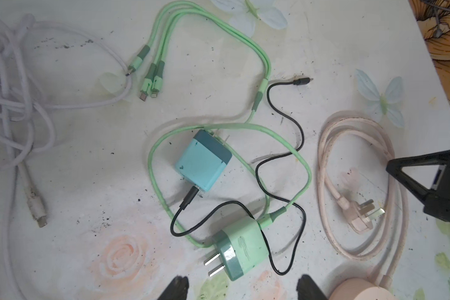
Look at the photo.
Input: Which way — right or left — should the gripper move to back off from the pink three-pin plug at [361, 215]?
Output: left
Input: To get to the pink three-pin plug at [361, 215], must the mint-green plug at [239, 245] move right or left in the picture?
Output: right
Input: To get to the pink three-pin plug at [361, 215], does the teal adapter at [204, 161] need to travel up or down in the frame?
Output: down
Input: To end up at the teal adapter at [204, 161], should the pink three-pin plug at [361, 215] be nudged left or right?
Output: left
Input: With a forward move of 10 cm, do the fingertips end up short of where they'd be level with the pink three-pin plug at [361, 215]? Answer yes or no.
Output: yes
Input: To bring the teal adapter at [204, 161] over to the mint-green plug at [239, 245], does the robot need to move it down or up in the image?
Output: down
